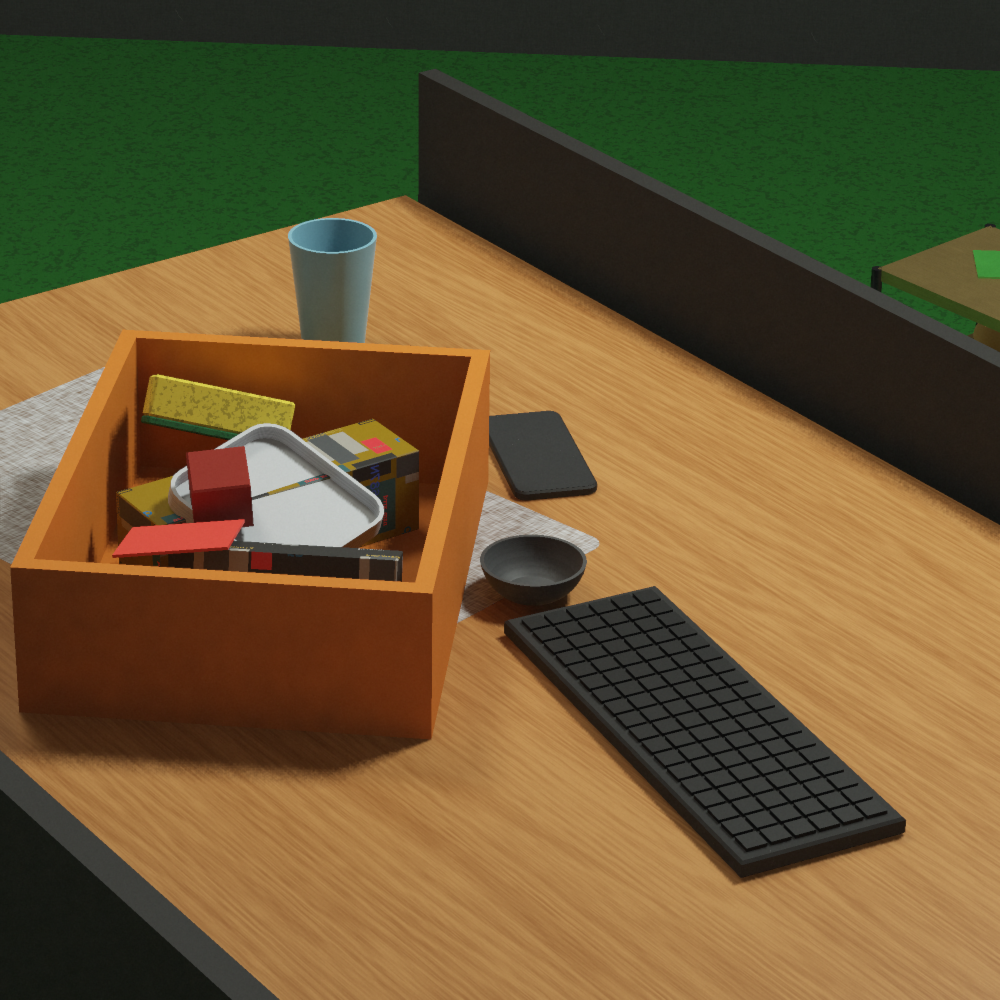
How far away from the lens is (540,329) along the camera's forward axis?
9.830 feet

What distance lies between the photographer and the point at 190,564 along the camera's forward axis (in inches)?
95.11

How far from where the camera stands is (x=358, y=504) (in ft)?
8.409

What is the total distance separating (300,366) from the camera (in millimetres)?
2684

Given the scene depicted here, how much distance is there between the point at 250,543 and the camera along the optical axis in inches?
95.98

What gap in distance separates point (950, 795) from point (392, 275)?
0.969 metres

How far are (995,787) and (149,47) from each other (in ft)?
13.567

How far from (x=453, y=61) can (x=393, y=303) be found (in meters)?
3.190

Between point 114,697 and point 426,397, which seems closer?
point 114,697

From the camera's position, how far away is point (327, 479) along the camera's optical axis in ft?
8.451

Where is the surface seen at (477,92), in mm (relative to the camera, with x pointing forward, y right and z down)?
(3188, -22, -391)

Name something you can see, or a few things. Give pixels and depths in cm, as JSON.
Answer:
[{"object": "sponge", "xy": [210, 408], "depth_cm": 259.8}, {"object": "phone", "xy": [539, 456], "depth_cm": 275.7}]

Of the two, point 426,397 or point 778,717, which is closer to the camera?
point 778,717

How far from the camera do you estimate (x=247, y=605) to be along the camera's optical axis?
234.3cm

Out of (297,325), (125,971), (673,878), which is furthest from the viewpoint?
(297,325)

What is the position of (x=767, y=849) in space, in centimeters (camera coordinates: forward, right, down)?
(223.7, 18.0, 23.5)

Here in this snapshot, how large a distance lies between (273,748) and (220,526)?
18.5 centimetres

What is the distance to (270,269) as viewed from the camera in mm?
3104
